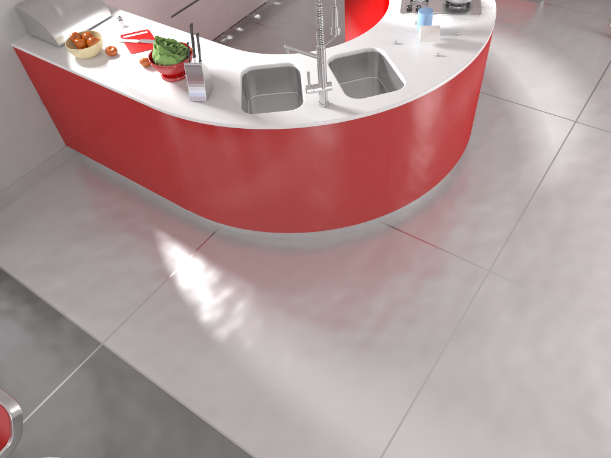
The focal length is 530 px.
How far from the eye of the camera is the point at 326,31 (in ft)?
15.3

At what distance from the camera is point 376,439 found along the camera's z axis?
2.38 meters

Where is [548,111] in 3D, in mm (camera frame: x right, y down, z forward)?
(1722, -832, 3756)

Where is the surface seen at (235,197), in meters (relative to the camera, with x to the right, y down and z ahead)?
(-0.38, -0.17, 2.91)

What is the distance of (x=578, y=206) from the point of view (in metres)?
3.18

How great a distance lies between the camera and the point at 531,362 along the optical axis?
101 inches

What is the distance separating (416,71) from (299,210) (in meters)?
0.95

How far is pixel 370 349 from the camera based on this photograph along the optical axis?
2.66m

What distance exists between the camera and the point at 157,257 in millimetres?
3145

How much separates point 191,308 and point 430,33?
1.93 meters

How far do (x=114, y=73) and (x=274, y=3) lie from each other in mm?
2664

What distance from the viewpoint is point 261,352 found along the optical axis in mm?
2696

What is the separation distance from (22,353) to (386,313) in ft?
6.33

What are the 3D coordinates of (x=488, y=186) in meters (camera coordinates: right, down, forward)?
(1.15, -0.27, 3.33)

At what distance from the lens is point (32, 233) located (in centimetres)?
334

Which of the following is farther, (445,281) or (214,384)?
(445,281)

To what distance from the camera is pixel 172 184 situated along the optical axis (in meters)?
3.13

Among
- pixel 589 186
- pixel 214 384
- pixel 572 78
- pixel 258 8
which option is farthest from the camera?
pixel 258 8

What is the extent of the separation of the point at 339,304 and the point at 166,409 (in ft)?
3.33

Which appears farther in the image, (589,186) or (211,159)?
(589,186)

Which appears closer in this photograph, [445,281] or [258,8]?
[445,281]

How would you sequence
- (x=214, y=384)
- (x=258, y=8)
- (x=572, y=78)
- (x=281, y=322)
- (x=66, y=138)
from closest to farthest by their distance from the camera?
(x=214, y=384), (x=281, y=322), (x=66, y=138), (x=572, y=78), (x=258, y=8)

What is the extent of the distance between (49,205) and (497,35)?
373 centimetres
